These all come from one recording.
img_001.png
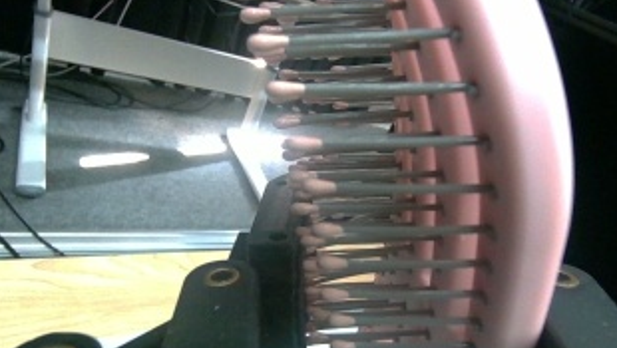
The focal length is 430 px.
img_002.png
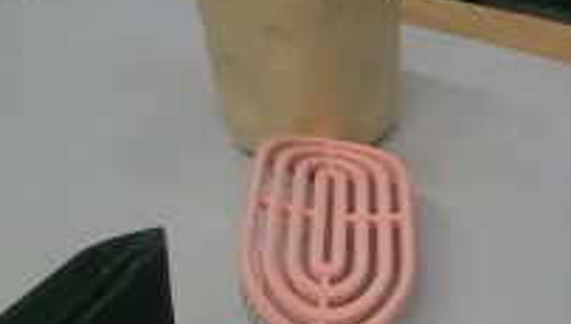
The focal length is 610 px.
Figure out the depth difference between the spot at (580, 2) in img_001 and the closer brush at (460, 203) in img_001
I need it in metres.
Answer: 1.09 metres
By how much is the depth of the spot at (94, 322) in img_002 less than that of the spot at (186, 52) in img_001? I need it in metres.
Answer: 1.48 metres
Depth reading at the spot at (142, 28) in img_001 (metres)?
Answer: 1.69 metres
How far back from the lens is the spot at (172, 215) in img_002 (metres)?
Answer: 0.33 metres
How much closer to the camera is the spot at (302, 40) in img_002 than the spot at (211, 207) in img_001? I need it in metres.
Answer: 1.21 metres
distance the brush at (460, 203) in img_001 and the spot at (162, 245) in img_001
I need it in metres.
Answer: 1.30 metres
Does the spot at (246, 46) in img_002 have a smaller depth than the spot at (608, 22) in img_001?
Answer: yes
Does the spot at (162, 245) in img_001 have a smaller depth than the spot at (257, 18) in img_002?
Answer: no
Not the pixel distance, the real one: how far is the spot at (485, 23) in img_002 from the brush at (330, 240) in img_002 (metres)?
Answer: 0.32 metres
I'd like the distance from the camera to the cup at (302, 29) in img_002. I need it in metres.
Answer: 0.28 metres
